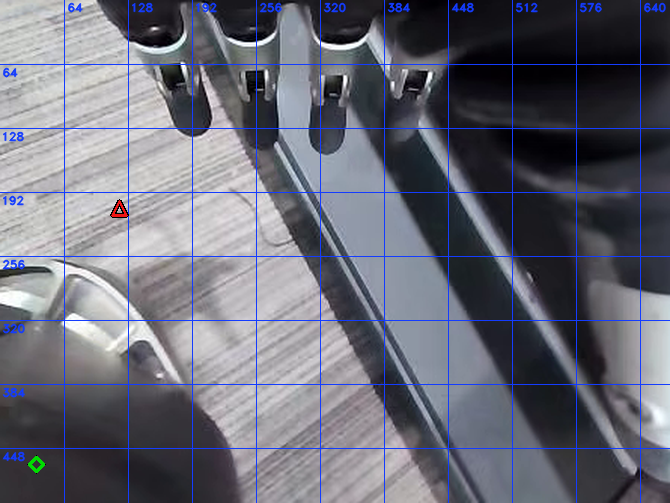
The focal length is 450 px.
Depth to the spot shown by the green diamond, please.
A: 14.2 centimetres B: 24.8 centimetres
A
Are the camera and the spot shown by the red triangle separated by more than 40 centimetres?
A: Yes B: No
A
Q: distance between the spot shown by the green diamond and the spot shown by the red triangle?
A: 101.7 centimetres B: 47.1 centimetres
B
